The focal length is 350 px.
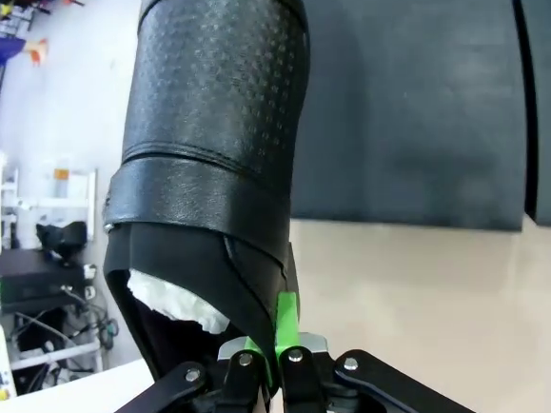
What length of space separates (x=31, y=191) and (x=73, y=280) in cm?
152.5

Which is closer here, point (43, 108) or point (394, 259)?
point (394, 259)

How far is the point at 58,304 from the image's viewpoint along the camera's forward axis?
75.98 inches

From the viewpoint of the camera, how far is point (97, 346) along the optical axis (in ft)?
7.118

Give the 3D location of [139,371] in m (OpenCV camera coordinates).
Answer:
(-0.633, 0.763, 1.393)

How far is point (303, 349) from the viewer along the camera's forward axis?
0.105 m

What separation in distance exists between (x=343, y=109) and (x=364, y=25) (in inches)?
2.97

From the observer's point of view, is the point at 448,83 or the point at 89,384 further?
the point at 89,384

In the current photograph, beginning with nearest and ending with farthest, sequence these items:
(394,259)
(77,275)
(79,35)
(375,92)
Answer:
(375,92), (394,259), (77,275), (79,35)

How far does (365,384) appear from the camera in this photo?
0.087m

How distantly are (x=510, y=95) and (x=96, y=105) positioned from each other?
2.622 m

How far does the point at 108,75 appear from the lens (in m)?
2.206

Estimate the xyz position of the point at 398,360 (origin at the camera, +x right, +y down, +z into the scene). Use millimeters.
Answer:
(131, 162, 327)

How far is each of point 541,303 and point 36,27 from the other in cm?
516.3

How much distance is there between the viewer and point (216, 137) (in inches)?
4.30

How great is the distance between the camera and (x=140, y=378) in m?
1.325

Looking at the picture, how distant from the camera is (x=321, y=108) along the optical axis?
0.949 ft

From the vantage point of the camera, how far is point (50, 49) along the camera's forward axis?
9.483 feet

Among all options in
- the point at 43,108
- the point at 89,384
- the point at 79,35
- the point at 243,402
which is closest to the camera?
the point at 243,402

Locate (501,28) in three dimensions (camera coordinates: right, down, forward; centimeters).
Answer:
(17.1, -13.7, 19.8)

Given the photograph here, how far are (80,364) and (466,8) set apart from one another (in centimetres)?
307.3

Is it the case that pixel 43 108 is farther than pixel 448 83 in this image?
Yes

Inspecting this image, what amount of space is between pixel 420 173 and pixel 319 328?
212 millimetres
